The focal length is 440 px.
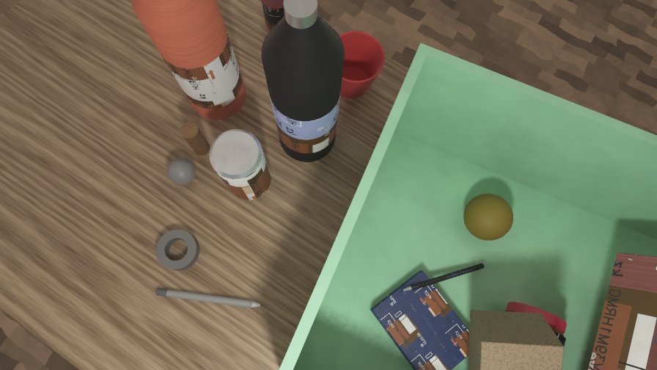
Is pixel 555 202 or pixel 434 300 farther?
pixel 555 202

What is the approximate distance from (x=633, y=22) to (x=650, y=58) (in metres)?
0.17

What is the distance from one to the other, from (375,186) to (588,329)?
359 mm

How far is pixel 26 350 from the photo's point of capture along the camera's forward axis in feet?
4.65

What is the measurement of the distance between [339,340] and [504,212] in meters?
0.28

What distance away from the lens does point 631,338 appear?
0.48 metres

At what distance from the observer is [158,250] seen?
0.61 metres

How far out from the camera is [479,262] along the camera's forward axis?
0.64 meters

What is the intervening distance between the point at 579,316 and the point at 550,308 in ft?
0.14

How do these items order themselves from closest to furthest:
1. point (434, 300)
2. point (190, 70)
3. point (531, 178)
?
point (190, 70) < point (434, 300) < point (531, 178)

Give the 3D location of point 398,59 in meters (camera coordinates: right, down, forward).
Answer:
(0.278, -0.500, 1.737)

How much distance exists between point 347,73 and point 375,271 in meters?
0.32

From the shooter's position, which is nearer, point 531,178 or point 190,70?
point 190,70

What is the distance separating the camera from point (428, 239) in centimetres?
64.3

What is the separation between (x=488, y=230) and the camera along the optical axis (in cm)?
59.3

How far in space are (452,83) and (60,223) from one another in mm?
577

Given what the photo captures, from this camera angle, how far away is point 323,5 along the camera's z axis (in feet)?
5.88

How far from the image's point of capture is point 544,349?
1.399 ft

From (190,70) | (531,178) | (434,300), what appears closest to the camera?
(190,70)

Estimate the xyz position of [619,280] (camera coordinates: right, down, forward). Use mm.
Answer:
(347, 114, 520)

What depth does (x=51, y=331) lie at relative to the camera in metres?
0.60

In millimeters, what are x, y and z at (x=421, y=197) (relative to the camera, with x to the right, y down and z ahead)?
(141, 19, 660)
